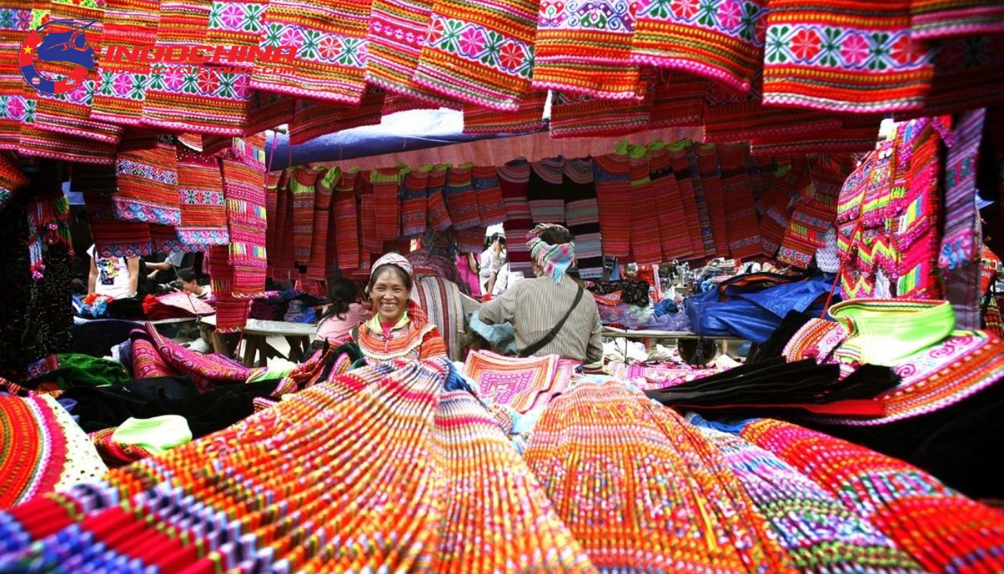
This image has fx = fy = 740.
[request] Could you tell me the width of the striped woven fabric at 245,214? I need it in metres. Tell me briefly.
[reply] 0.15 m, roughly.
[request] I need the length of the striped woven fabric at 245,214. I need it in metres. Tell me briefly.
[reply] About 0.67 m, I think.
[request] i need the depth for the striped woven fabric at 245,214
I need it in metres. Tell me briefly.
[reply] I'd estimate 3.14 m.
